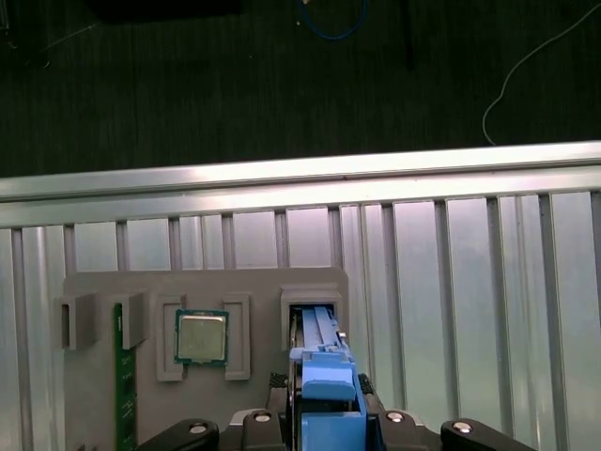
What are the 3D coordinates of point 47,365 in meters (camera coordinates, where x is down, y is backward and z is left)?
(0.101, -0.272, 0.188)

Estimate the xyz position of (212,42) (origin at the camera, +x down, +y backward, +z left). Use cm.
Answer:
(-55.2, -109.1, 26.0)

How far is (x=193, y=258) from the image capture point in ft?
0.902

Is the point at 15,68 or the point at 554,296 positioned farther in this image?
the point at 15,68

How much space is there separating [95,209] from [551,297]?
349 millimetres

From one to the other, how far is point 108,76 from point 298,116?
575 millimetres

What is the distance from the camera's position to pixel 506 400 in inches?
10.86

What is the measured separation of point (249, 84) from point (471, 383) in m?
1.017

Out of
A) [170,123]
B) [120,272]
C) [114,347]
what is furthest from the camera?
[170,123]

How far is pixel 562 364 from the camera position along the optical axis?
0.276 meters

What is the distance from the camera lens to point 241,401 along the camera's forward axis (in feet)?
0.874

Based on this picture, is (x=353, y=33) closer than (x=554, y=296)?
No

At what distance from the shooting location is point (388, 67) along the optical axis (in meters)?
1.096

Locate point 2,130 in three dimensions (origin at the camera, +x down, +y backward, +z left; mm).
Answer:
(-296, -1093, 888)

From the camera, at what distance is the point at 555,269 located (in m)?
0.276

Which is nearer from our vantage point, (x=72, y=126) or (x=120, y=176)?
(x=120, y=176)

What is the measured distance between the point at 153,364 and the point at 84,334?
0.166 feet

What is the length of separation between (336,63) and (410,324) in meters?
0.992

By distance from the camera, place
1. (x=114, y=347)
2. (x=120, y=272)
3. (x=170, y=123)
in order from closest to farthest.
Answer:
(x=114, y=347) < (x=120, y=272) < (x=170, y=123)

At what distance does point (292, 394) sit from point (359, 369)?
164 mm

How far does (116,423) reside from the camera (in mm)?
243

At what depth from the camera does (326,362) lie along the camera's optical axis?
123 mm

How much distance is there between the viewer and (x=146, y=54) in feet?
3.570
